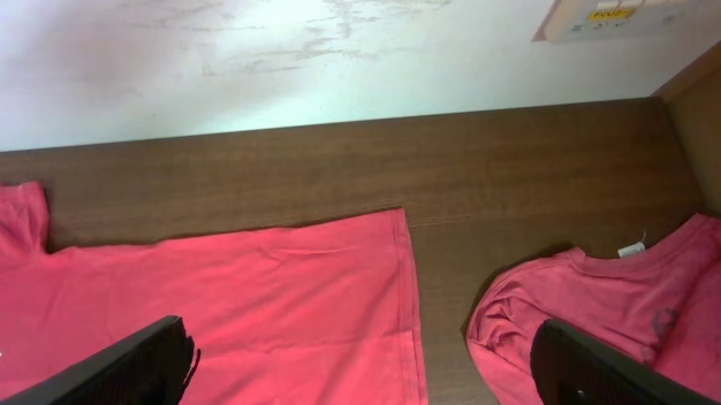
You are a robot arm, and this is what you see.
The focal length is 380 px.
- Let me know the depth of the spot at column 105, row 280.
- Maybe 42.1 centimeters.
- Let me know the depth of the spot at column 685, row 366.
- Maybe 38.2 centimeters.
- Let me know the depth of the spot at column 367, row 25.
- Maybe 33.5 centimeters.
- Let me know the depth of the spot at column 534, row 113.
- Maybe 49.1 centimeters.
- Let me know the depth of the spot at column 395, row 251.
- Maybe 43.1 centimeters.
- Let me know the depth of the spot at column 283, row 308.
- Maybe 41.2 centimeters.
